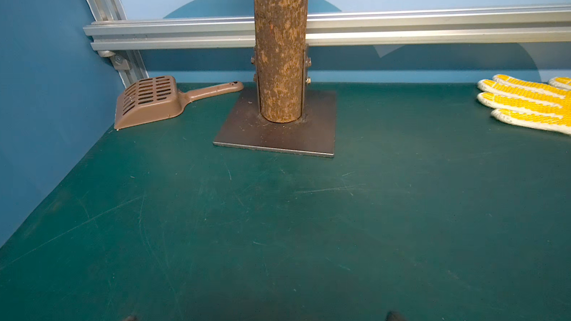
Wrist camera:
The side-to-side move that centers the gripper on the metal rail at (382, 27) is 0.159 metres to the right.
Depth-wise, along the approach, the metal rail at (382, 27) lies in front of the fingers by 0.303 metres.
